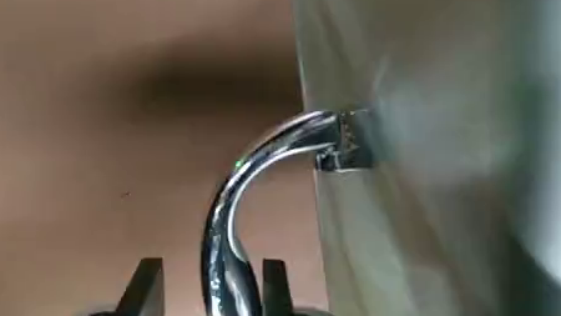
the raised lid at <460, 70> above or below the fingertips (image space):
above
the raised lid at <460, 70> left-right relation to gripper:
right
